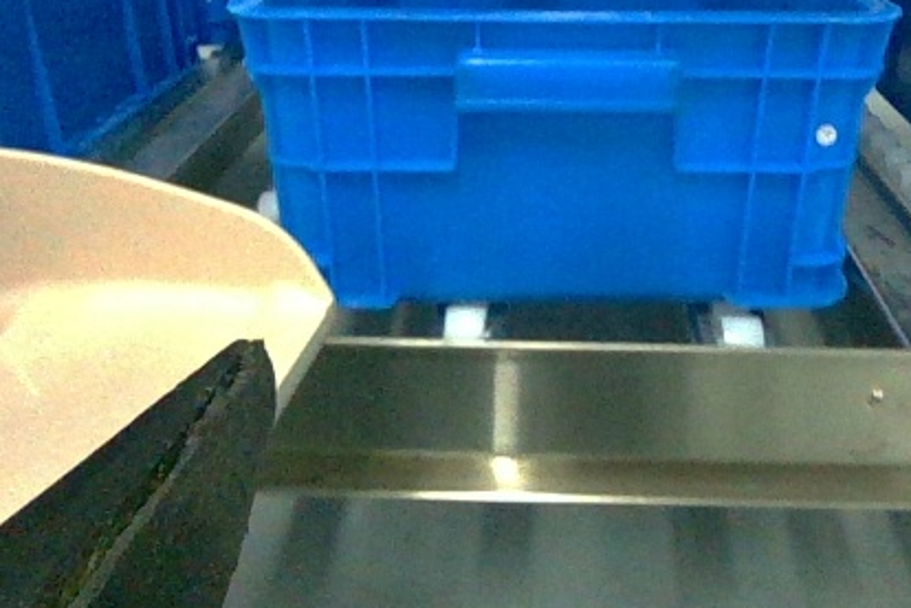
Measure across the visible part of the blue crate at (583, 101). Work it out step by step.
Actual size ≈ 28.6 cm
Endpoints: (262, 101), (861, 101)
Size in pixels = 861 − 262 = 599 px
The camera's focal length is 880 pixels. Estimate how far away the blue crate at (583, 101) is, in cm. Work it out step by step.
Depth = focal length × actual size ÷ size in pixels = 880 × 28.6 ÷ 599 = 42.0 cm
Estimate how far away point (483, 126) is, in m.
0.42
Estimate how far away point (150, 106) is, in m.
0.77
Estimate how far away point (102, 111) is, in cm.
69.9
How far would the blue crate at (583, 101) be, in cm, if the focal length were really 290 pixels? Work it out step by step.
Depth = focal length × actual size ÷ size in pixels = 290 × 28.6 ÷ 599 = 13.8 cm
